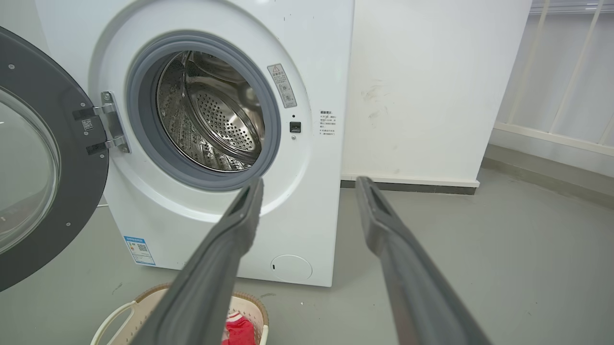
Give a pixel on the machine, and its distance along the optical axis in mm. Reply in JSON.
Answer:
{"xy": [307, 47], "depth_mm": 398}

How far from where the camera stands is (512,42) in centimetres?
83.2

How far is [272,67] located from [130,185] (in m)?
0.469

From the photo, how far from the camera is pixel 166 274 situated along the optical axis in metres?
0.740

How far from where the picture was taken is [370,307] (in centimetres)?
64.5

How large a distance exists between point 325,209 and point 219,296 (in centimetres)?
48.3

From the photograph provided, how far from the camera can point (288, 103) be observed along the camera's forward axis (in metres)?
0.463

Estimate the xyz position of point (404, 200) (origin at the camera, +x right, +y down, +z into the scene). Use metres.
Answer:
(0.464, 0.142, 1.100)

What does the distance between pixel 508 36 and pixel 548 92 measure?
2.070 feet

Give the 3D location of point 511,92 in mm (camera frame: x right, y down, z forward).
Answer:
(1149, -432, 1267)

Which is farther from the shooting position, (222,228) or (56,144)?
(56,144)

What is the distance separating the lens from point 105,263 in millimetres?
784

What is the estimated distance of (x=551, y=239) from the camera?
0.841 m

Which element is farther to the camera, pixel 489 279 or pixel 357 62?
pixel 357 62

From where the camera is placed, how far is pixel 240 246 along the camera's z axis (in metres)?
0.083

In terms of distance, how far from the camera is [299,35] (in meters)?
0.391

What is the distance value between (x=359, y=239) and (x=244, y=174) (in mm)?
537

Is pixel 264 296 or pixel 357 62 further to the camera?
pixel 357 62
